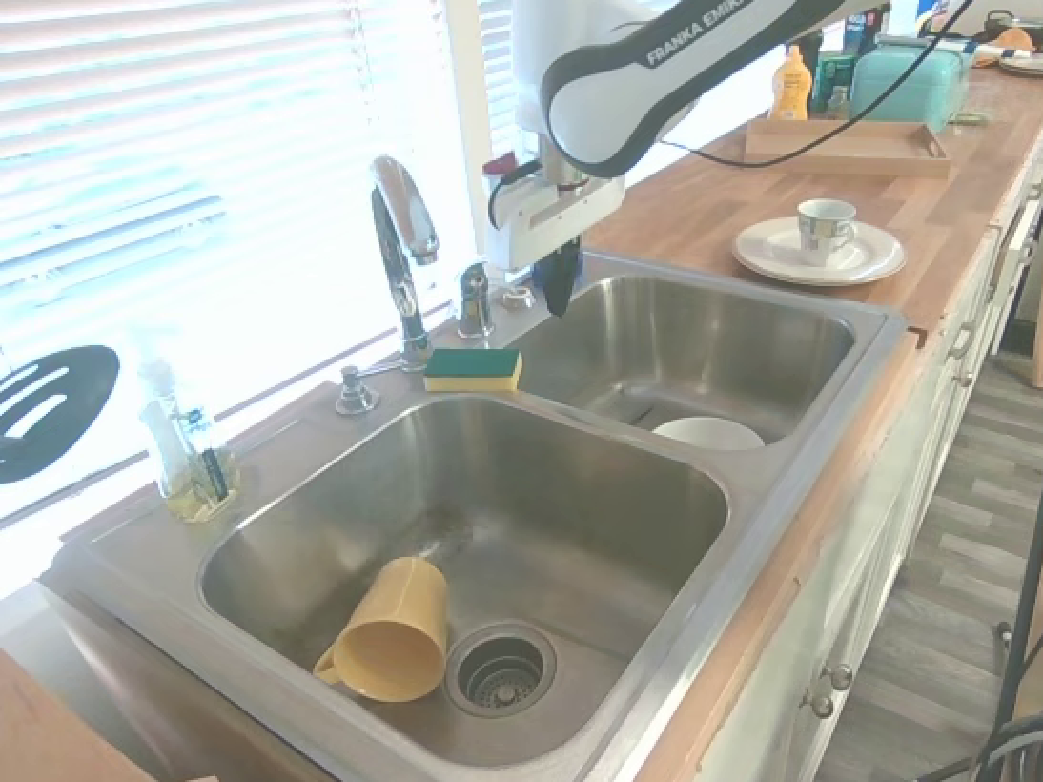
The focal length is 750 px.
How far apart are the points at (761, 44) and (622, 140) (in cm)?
12.0
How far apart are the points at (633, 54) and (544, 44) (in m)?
0.136
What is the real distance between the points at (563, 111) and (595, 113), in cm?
2.7
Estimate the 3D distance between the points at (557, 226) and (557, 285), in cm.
8.0
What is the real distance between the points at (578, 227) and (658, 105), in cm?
25.3
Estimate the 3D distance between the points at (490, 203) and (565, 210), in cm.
9.8
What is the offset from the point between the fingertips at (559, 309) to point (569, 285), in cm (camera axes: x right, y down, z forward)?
1.2, -2.5, -2.5
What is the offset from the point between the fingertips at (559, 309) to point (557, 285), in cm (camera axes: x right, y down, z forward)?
0.1, -2.2, -4.2
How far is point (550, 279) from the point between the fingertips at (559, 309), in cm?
5.0
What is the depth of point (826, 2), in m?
0.492
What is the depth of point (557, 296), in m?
0.837
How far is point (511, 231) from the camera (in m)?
0.703
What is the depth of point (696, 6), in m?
0.512
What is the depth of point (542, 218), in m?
0.738
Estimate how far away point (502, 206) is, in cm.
69.8
